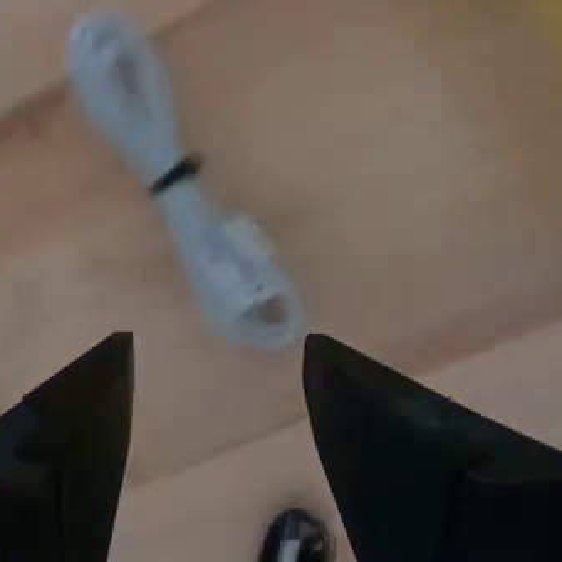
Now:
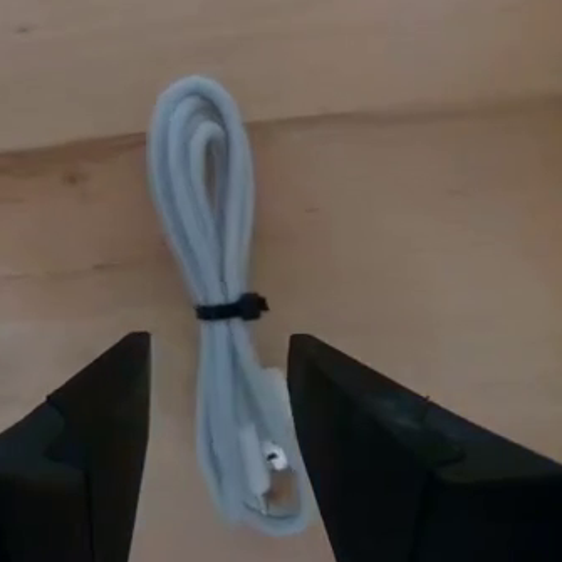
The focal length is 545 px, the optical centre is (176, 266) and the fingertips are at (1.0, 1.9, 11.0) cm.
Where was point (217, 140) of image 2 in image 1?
[122, 56]
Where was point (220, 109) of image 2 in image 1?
[115, 29]
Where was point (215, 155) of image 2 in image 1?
[126, 68]
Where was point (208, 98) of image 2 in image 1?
[101, 27]
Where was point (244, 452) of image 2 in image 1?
[222, 285]
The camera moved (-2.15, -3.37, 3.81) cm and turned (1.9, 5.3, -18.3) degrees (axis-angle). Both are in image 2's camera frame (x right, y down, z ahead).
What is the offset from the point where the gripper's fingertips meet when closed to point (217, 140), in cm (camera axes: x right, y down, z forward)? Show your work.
In image 1: (122, 56)
Lens distortion: small
Corrected for the turn = (122, 56) rotated by (-1.9, -5.3, 18.3) degrees = (138, 60)
Parallax in y = 60 - 140 = -80 px
Pixels from centre = 60 - 266 = -206 px
Depth = (focal length × move down - pixels from centre × move ahead) / parallax = (545 × (-3.37) - (-206) × 3.81) / (-80) = (-1836.65 - (-784.86)) / (-80) = -1051.79 / (-80) = 13.1 cm
Right of the camera = (x - centre x) × depth / focal length = (217 - 176) × 13.1 / 545 = 1.0 cm
Down from the camera = (y - centre y) × depth / focal length = (140 - 266) × 13.1 / 545 = -3.0 cm
From the fingertips = (right, down, depth) - fingertips = (1.0, -3.0, 13.1) - (1.0, 1.9, 11.0) = (0.0, -4.9, 2.1) cm
Between the fingers? no
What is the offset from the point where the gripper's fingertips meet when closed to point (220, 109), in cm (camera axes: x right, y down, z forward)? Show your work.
In image 1: (115, 29)
Lens distortion: small
Corrected for the turn = (115, 29) rotated by (-1.9, -5.3, 18.3) degrees = (140, 33)
Parallax in x = 140 - 220 = -80 px
Pixels from centre = 140 - 176 = -36 px
Depth = (focal length × move right - pixels from centre × move ahead) / parallax = (545 × (-2.15) - (-36) × 3.81) / (-80) = (-1171.75 - (-137.16)) / (-80) = -1034.59 / (-80) = 12.9 cm
Right of the camera = (x - centre x) × depth / focal length = (220 - 176) × 12.9 / 545 = 1.0 cm
Down from the camera = (y - centre y) × depth / focal length = (109 - 266) × 12.9 / 545 = -3.7 cm
From the fingertips = (right, down, depth) - fingertips = (1.0, -3.7, 12.9) - (1.0, 1.9, 11.0) = (0.0, -5.6, 1.9) cm
Between the fingers? no
